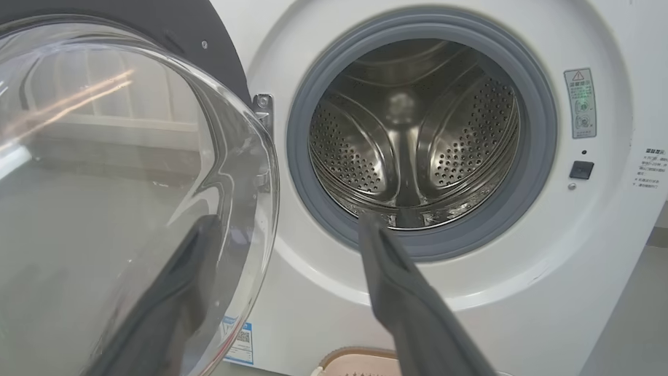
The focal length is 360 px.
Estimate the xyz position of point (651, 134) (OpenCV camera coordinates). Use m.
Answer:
(0.344, -0.059, 0.415)

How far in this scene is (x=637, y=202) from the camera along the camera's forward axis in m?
0.447

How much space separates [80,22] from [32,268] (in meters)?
0.149

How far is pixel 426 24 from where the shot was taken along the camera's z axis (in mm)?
402

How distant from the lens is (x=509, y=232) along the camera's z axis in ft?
1.657

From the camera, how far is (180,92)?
256 mm

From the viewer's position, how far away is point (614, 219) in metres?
0.460

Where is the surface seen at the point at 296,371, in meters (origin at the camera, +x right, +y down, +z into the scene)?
(-0.067, 0.324, 0.644)

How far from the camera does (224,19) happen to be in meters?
0.407

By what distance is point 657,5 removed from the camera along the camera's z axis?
1.195 ft

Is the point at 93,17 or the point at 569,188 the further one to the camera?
the point at 569,188

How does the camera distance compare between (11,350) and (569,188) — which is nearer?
(11,350)

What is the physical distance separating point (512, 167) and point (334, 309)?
0.325m

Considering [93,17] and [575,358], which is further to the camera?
[575,358]

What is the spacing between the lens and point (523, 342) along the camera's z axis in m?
0.548

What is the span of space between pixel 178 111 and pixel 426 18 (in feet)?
0.969

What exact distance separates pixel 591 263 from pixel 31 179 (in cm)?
58.7

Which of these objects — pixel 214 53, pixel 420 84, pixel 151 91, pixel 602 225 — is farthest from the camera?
pixel 420 84

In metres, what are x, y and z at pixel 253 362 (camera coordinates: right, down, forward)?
(-0.147, 0.318, 0.651)

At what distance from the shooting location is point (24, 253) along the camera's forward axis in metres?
0.170

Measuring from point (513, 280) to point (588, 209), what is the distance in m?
0.130

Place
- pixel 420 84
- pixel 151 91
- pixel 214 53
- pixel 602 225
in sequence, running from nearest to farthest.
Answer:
pixel 151 91 → pixel 214 53 → pixel 602 225 → pixel 420 84

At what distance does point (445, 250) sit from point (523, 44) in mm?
278
